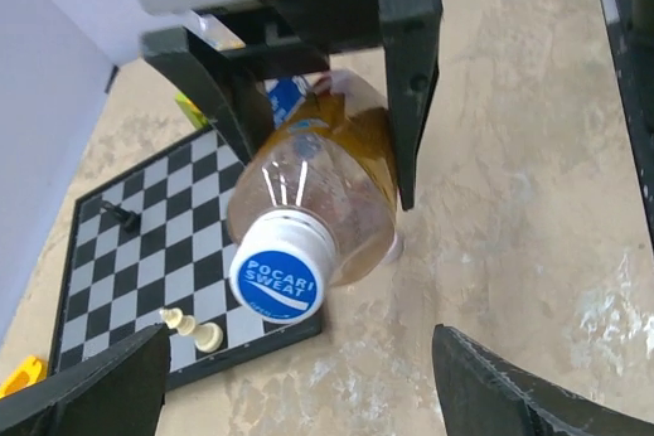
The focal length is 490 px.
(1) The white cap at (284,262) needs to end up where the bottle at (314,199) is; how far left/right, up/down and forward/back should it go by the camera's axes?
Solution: right by 0.8 cm, then up by 2.2 cm, then forward by 2.5 cm
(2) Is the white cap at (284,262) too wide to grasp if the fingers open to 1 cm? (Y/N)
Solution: Y
